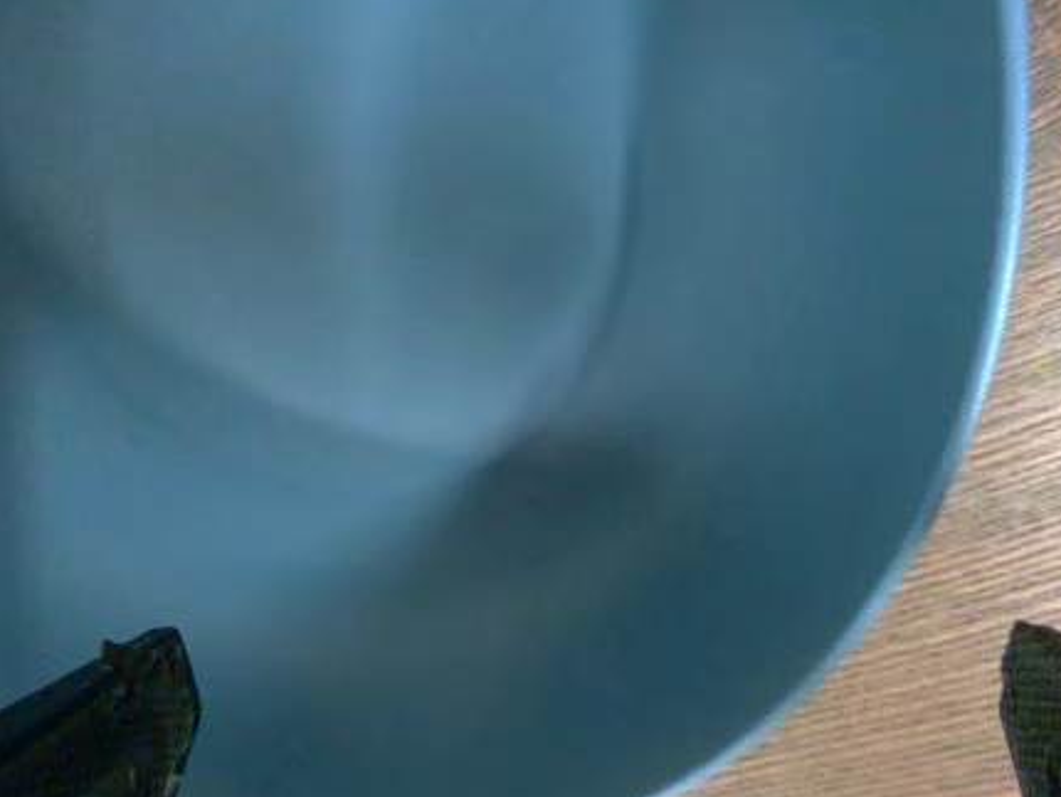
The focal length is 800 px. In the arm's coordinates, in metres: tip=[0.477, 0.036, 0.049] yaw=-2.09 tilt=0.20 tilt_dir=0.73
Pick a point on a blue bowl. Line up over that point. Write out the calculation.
Blue bowl: pixel (408, 280)
Where the gripper would land: (638, 467)
Gap right in the picture ≈ -0.041 m
Gap up in the picture ≈ 0.033 m
Picture right, in the arm's axes = (cos(yaw), sin(yaw)) = (cos(-2.09), sin(-2.09)) = (-0.496, -0.868)
Picture up, in the arm's axes = (-sin(yaw), cos(yaw)) = (0.868, -0.496)
Move = gap right × picture right + gap up × picture up = -0.041 × (-0.496, -0.868) + 0.033 × (0.868, -0.496) = (0.049, 0.019) m
Goal = tip + move = (0.477, 0.036) + (0.049, 0.019) = (0.526, 0.055) m
Length of the move = √(0.049² + 0.019²) = 0.053 m
Lined up before the move (within 0.02 m)? 0.053 ≥ 0.02, so no
